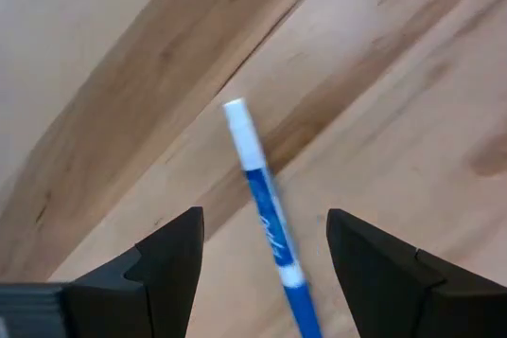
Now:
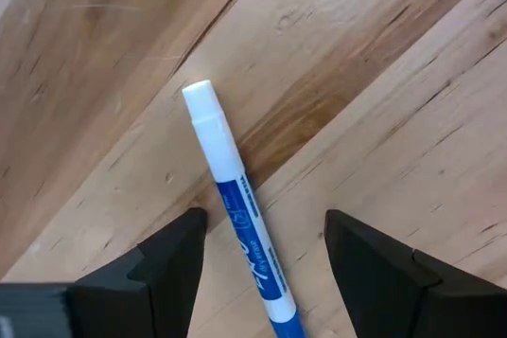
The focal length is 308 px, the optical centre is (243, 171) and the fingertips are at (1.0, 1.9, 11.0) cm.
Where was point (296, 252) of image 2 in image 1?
[303, 226]
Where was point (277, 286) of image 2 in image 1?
[290, 255]
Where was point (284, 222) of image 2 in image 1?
[296, 202]
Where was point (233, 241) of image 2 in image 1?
[256, 216]
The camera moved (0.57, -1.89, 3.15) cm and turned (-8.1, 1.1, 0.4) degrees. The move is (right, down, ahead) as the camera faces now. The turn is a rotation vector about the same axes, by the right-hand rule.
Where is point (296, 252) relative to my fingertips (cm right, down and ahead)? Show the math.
In image 1: (303, 226)
Lens distortion: small
Without the rotation = (303, 226) rotated by (8.1, -1.1, -0.4) degrees = (296, 181)
Parallax in y = 181 - 252 = -71 px
Pixels from centre = 181 - 171 = 10 px
Depth = (focal length * move down - pixels from centre * move ahead) / parallax = (308 * (-1.89) - 10 * 3.15) / (-71) = (-582.12 - 31.5) / (-71) = -613.62 / (-71) = 8.6 cm
Right of the camera = (x - centre x) * depth / focal length = (296 - 243) * 8.6 / 308 = 1.5 cm
Down from the camera = (y - centre y) * depth / focal length = (252 - 171) * 8.6 / 308 = 2.3 cm
From the fingertips = (right, down, depth) - fingertips = (1.5, 2.3, 8.6) - (1.0, 1.9, 11.0) = (0.5, 0.4, -2.4) cm
Would closing now pinch that exact spot? yes
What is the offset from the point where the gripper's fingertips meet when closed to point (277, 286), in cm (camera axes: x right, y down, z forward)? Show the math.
In image 1: (290, 255)
Lens distortion: small
Without the rotation = (290, 255) rotated by (8.1, -1.1, -0.4) degrees = (283, 209)
Parallax in y = 209 - 286 = -77 px
Pixels from centre = 209 - 171 = 38 px
Depth = (focal length * move down - pixels from centre * move ahead) / parallax = (308 * (-1.89) - 38 * 3.15) / (-77) = (-582.12 - 119.7) / (-77) = -701.82 / (-77) = 9.1 cm
Right of the camera = (x - centre x) * depth / focal length = (277 - 243) * 9.1 / 308 = 1.0 cm
Down from the camera = (y - centre y) * depth / focal length = (286 - 171) * 9.1 / 308 = 3.4 cm
From the fingertips = (right, down, depth) - fingertips = (1.0, 3.4, 9.1) - (1.0, 1.9, 11.0) = (0.0, 1.5, -1.9) cm
Would closing now pinch that exact spot? yes
